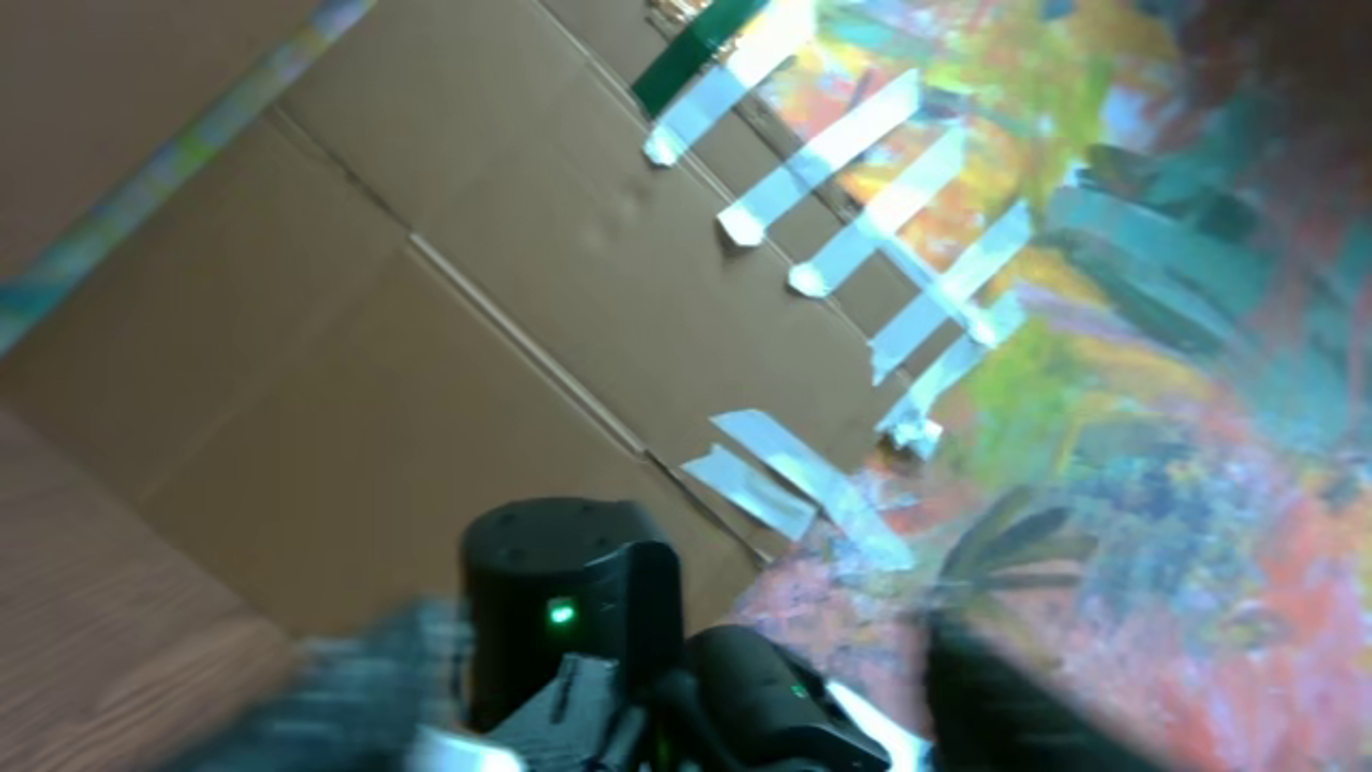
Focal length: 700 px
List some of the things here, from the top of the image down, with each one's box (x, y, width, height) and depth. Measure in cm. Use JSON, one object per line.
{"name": "green tape strip", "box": [632, 0, 135, 118], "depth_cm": 87.5}
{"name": "white tape strip", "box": [643, 0, 172, 167], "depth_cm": 88.5}
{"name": "brown cardboard box", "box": [0, 0, 905, 633], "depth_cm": 83.7}
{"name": "colorful painted sheet", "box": [737, 0, 635, 770], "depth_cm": 100.9}
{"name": "colorful painted sheet", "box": [0, 0, 375, 356], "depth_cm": 75.6}
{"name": "brown cardboard box", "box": [0, 0, 317, 277], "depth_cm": 60.8}
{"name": "white tape strip", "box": [718, 71, 204, 176], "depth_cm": 89.6}
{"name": "white tape strip", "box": [789, 129, 178, 169], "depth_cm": 92.7}
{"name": "white tape strip", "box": [868, 204, 165, 180], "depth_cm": 95.7}
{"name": "white tape strip", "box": [877, 292, 148, 167], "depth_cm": 94.0}
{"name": "white tape strip", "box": [712, 410, 201, 160], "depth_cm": 90.4}
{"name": "white tape strip", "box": [682, 444, 135, 96], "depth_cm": 91.3}

